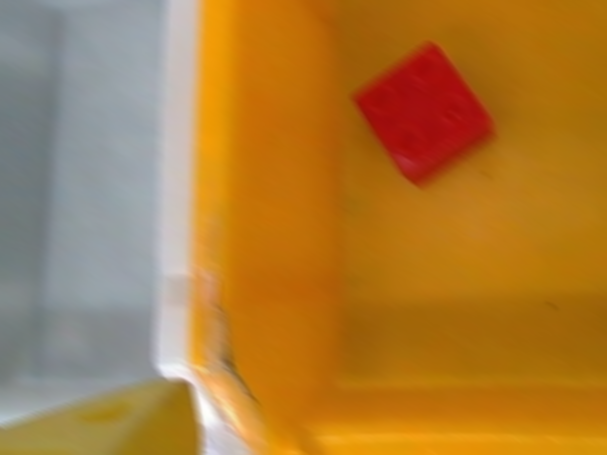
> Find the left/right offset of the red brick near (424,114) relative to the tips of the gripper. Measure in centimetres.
right by 0.6
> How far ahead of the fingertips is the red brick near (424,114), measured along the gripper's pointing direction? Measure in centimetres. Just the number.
11.8
